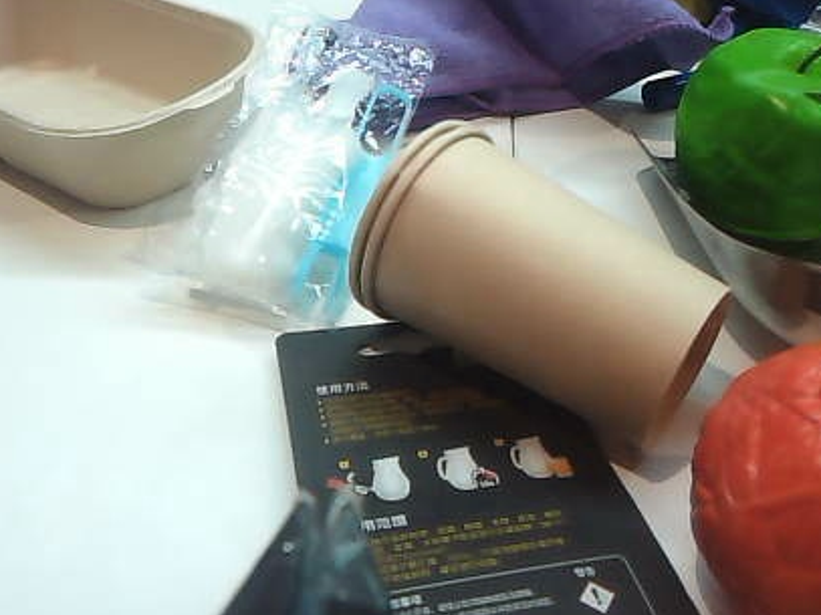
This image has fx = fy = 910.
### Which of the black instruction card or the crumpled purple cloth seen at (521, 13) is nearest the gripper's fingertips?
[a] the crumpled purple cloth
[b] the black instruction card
b

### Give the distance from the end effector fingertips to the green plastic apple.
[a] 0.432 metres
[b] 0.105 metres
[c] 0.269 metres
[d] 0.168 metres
c

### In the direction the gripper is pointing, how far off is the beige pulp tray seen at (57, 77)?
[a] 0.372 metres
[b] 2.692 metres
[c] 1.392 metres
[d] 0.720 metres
a

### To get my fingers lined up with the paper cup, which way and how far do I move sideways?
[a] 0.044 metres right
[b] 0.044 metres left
a

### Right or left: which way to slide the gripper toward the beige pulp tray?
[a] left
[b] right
a

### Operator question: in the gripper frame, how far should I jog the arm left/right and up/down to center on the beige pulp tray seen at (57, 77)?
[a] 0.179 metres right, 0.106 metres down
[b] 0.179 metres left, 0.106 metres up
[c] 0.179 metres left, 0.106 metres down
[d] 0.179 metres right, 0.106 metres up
c

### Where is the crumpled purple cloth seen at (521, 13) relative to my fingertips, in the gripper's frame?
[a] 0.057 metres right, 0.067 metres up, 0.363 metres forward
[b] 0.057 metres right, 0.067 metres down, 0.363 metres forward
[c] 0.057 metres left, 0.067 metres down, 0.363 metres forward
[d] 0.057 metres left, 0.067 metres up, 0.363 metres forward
b

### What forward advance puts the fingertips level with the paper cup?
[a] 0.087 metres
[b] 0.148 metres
b

